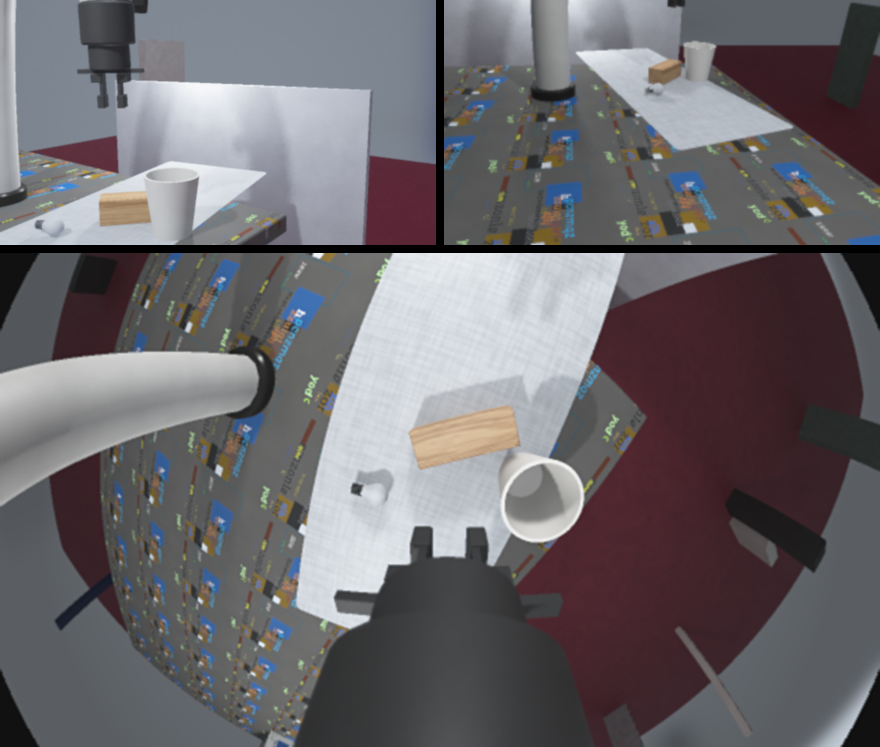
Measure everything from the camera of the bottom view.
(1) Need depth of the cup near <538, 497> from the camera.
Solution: About 31.4 centimetres.
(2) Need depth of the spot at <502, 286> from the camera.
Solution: About 24.8 centimetres.
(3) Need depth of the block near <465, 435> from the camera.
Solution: About 27.1 centimetres.
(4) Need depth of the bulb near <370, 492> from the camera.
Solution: About 30.9 centimetres.
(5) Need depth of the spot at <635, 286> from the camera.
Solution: About 43.0 centimetres.
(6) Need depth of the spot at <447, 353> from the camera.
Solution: About 27.8 centimetres.
